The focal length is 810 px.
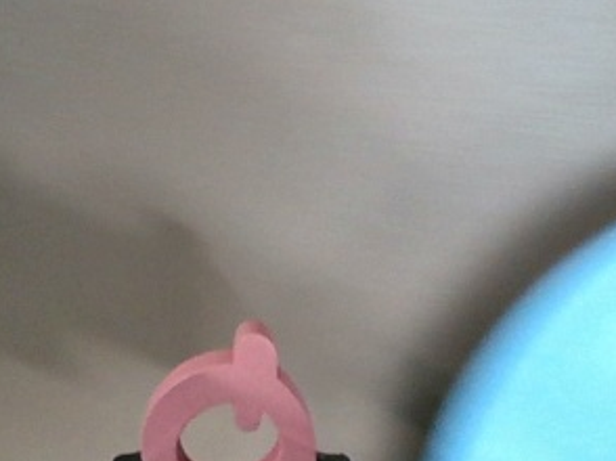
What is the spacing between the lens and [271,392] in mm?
151

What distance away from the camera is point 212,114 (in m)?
0.20

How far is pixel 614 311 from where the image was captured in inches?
8.17

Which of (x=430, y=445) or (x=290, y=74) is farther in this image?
(x=430, y=445)

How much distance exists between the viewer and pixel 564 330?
20.4cm

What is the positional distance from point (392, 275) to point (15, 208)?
0.10 meters

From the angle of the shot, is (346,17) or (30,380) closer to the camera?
(346,17)

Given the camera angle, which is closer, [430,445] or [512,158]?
[512,158]

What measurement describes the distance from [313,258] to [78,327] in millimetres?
64

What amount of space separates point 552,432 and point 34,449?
13.9cm

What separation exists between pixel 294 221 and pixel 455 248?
0.04 m

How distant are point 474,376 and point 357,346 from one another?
1.26 inches

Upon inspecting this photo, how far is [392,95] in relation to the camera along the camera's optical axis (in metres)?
0.20

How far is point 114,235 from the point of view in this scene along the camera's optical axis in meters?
0.20

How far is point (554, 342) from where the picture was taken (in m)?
0.20

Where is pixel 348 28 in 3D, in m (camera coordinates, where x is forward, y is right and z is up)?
(0.192, 0.010, 0.048)

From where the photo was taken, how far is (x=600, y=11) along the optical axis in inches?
7.55

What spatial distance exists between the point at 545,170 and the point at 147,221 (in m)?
0.10

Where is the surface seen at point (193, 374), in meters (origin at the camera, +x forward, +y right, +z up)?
(0.150, -0.021, -0.026)

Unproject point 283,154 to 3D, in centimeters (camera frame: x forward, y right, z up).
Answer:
(20.0, -0.6, 1.9)

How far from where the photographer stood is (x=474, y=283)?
0.688 ft
